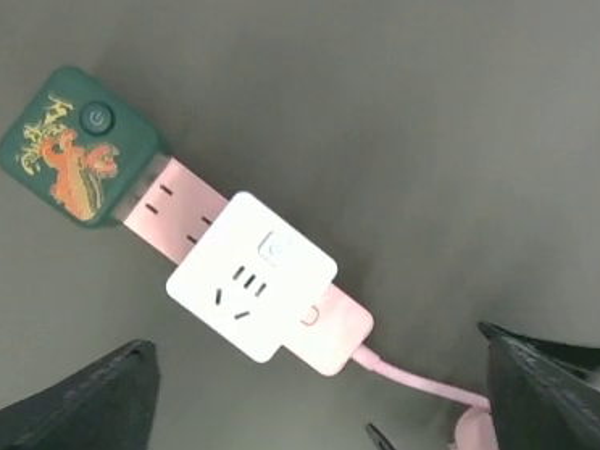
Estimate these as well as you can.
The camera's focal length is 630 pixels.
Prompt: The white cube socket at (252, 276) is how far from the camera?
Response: 11.5 inches

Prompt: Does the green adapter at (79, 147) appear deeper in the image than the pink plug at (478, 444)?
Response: no

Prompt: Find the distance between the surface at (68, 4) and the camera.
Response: 14.5 inches

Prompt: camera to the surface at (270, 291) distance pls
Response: 11.5 inches

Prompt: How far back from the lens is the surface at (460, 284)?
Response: 15.3 inches

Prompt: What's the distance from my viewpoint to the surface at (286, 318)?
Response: 11.5 inches

